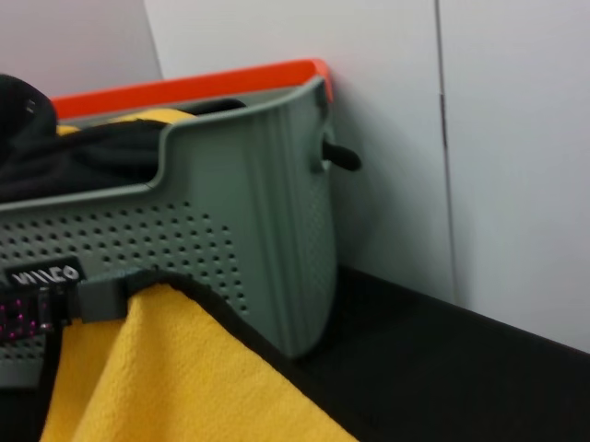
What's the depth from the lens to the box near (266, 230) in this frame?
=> That's 0.363 metres.
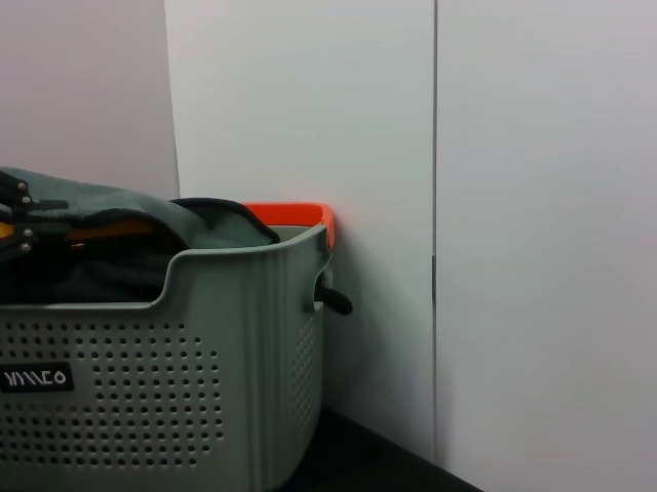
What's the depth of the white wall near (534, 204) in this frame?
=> That's 0.463 metres.
